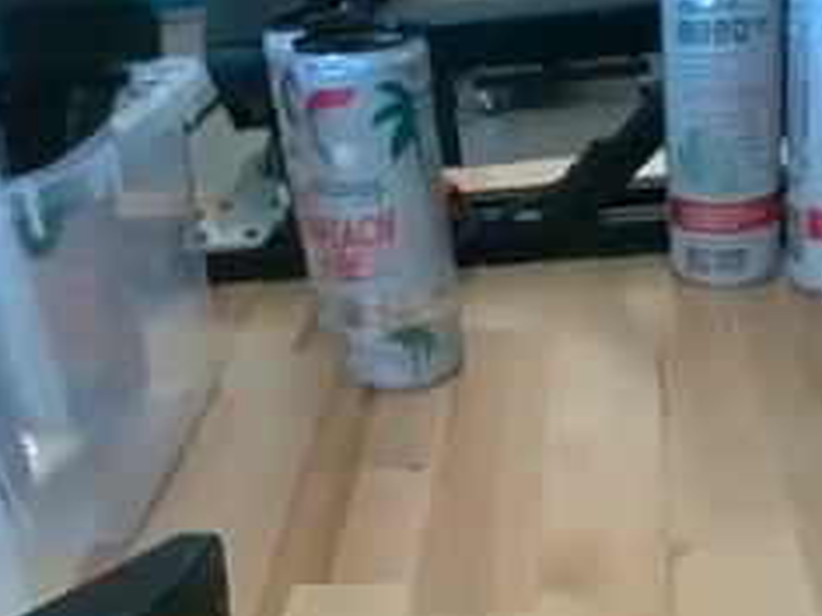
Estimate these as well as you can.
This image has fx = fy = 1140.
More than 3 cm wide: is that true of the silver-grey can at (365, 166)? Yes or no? yes
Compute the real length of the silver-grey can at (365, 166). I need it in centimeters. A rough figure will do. 16 cm
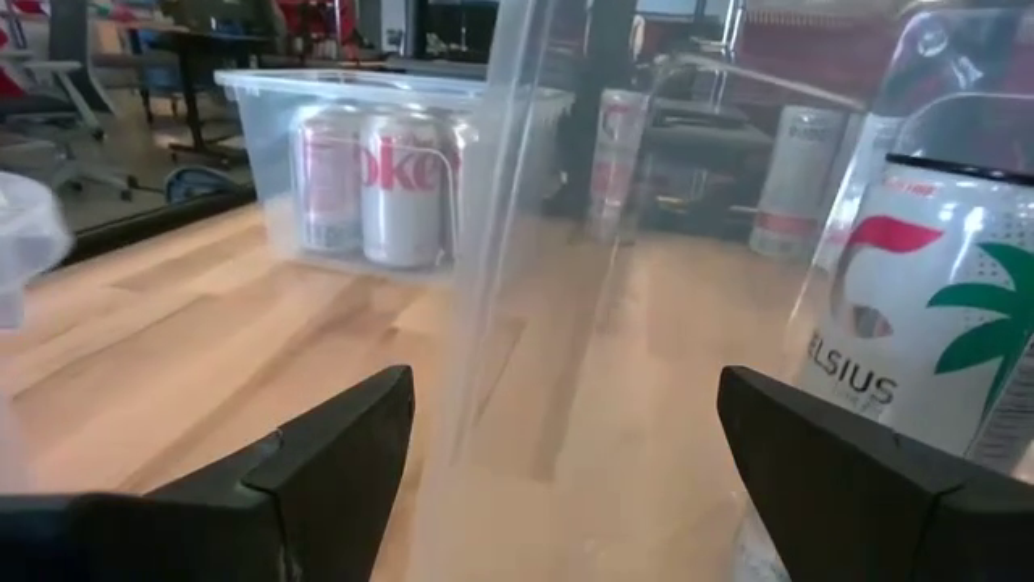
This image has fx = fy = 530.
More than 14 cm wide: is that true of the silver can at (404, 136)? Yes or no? no
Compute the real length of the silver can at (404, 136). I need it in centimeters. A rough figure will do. 12 cm
